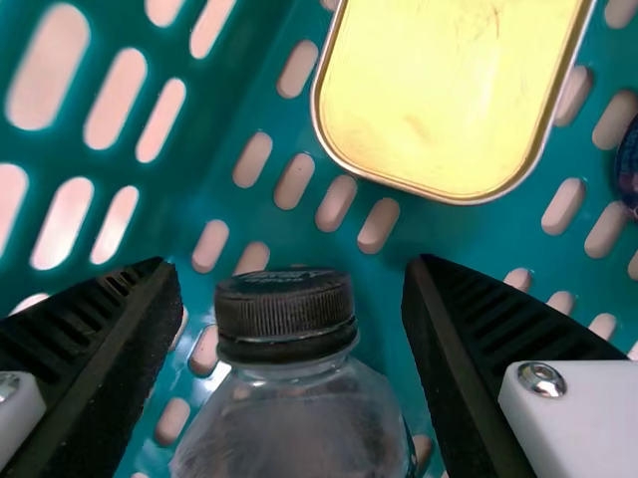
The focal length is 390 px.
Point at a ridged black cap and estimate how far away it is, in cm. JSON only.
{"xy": [284, 310], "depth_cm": 9.4}
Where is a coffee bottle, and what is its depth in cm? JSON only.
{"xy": [294, 429], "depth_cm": 9.3}
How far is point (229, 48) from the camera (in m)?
0.121
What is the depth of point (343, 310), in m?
0.102
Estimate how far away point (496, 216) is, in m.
0.143
